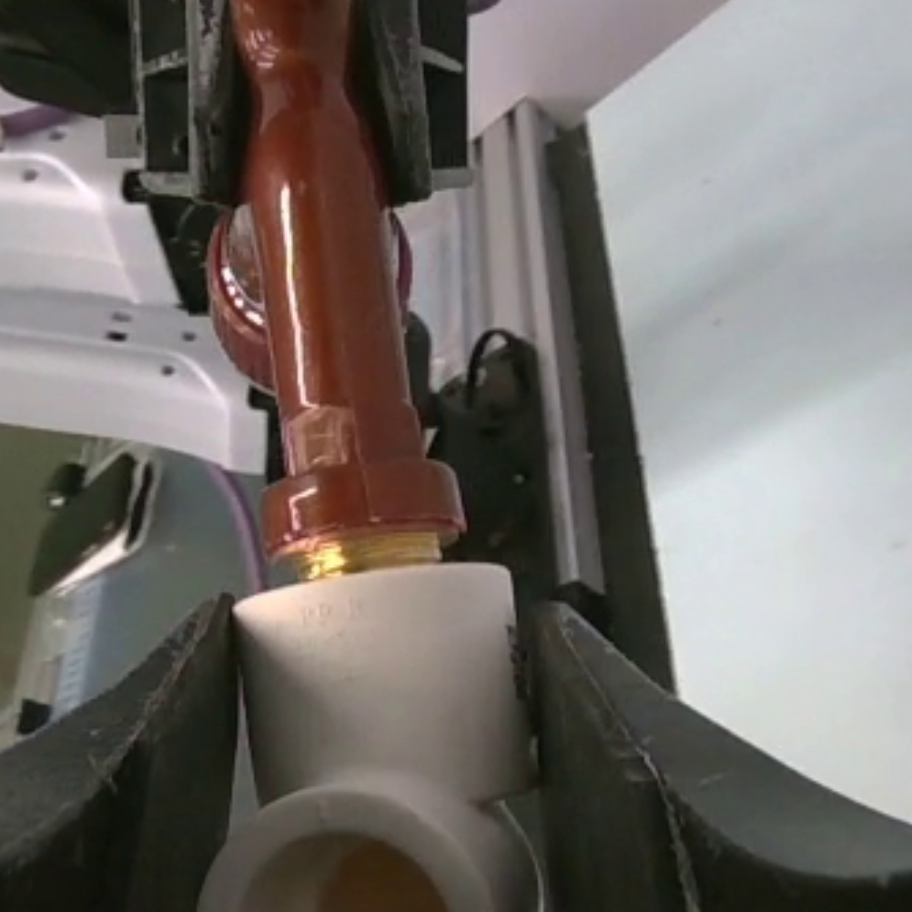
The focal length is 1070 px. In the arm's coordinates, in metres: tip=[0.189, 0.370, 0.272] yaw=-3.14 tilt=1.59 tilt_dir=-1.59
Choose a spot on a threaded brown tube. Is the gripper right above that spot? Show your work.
Threaded brown tube: at (359, 484)
Spot straight below the gripper: (388, 613)
Gap right in the picture ≈ 0.015 m (measured in the arm's xy plane; from this camera angle, the point appears left of the landing spot)
Gap up in the picture ≈ 0.003 m
Picture right, in the arm's axes = (cos(yaw), sin(yaw)) = (cos(-3.14), sin(-3.14)) = (-1.000, -0.002)
Picture up, in the arm's axes = (-sin(yaw), cos(yaw)) = (0.002, -1.000)
Move = gap right × picture right + gap up × picture up = 0.015 × (-1.000, -0.002) + 0.003 × (0.002, -1.000) = (-0.015, -0.003) m
New position = tip + move = (0.189, 0.370) + (-0.015, -0.003) = (0.174, 0.367) m
Distance to move = √((-0.015)² + (-0.003)²) = 0.015 m
Lined up (within 0.02 m)? 0.015 < 0.02, so yes
